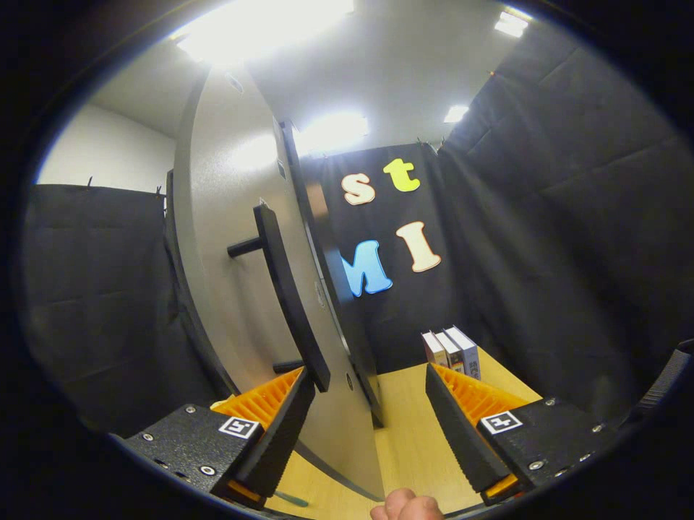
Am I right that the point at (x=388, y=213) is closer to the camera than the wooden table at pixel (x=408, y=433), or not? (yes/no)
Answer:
No
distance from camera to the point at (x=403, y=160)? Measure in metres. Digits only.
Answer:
1.406
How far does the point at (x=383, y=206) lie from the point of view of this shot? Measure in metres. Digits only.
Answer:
1.324
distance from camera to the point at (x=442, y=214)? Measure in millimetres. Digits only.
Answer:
1273
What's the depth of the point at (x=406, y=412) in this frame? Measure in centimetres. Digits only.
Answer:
47.4
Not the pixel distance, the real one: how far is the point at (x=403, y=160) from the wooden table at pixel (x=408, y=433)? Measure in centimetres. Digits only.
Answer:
160.1
